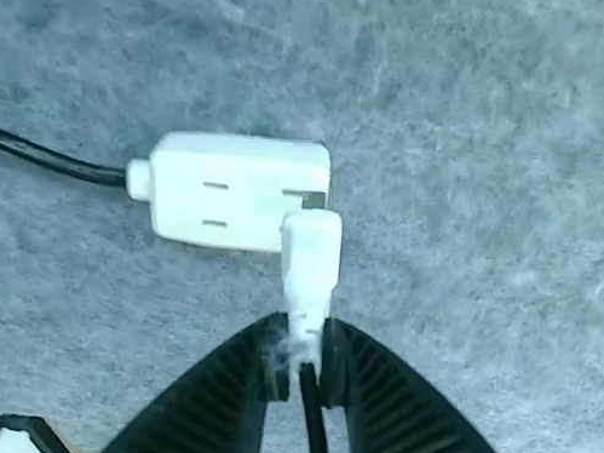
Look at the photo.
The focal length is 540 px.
Operator: camera distance: the spot at (455,208) less than the spot at (553,408)? Answer yes or no.
Robot: Yes
Operator: What depth does the camera see the spot at (97,30) at in mm?
Robot: 152 mm
Operator: Find the depth of the spot at (557,153). (Unit: mm)
Robot: 159 mm
